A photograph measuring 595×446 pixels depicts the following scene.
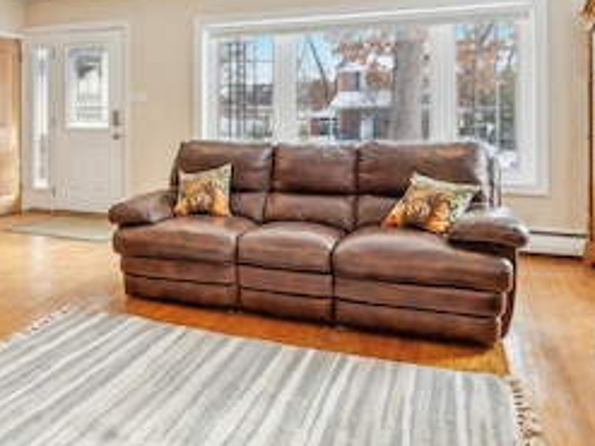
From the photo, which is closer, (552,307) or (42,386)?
(42,386)

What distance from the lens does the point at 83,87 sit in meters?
5.95

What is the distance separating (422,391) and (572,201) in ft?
9.40

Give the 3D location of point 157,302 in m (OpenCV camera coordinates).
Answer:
(-0.85, 0.45, 3.60)

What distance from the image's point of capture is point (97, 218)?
19.7ft

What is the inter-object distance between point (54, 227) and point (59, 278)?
1.71 meters

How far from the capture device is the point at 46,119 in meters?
6.11

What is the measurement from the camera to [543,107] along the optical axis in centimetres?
486

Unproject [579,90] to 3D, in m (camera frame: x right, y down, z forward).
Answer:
(2.01, -1.03, 4.81)

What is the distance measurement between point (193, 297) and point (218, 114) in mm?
2545

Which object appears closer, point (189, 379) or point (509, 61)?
point (189, 379)

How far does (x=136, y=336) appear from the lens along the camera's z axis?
3037mm

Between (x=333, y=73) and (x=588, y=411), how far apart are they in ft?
11.0

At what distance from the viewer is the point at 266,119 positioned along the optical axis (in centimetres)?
550

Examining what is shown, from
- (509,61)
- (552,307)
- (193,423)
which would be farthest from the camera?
(509,61)

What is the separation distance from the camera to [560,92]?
4.82 m

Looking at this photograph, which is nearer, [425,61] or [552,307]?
[552,307]

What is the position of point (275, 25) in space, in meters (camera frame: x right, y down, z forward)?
(-0.21, -1.78, 5.24)

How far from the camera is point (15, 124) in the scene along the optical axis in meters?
5.98

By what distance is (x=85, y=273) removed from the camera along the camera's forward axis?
13.4ft

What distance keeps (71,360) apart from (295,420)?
1042mm

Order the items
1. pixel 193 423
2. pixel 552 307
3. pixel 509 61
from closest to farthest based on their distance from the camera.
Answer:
pixel 193 423, pixel 552 307, pixel 509 61

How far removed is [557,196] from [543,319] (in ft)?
5.35
